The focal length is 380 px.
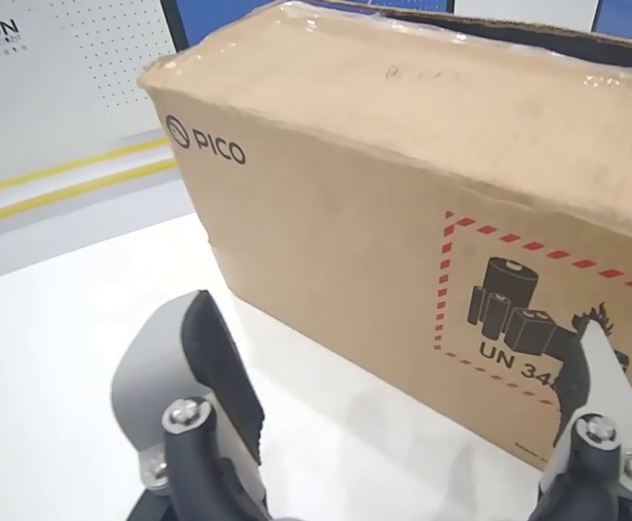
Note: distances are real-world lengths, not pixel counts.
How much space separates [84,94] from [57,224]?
1.899ft

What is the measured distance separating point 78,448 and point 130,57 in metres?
1.974

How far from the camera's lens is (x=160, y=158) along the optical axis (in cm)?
201.9

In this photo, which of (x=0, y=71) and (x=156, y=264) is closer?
(x=156, y=264)

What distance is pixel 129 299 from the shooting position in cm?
35.5

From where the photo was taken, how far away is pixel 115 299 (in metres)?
0.358

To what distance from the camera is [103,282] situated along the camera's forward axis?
37.8cm

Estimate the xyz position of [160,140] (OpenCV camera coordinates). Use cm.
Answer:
(-74.4, -58.0, 207.5)

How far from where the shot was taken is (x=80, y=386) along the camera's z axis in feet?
0.953

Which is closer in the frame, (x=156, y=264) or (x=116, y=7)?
(x=156, y=264)

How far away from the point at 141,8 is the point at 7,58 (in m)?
0.536

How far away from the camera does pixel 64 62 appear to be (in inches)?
69.49

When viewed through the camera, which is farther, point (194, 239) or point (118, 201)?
point (118, 201)

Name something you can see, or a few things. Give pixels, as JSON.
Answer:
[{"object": "box", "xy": [510, 194]}]

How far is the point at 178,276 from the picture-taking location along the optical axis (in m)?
0.371

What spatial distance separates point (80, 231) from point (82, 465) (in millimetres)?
1607

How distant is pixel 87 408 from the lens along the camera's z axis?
275 mm

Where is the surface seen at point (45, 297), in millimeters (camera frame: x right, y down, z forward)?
(-235, 34, 371)
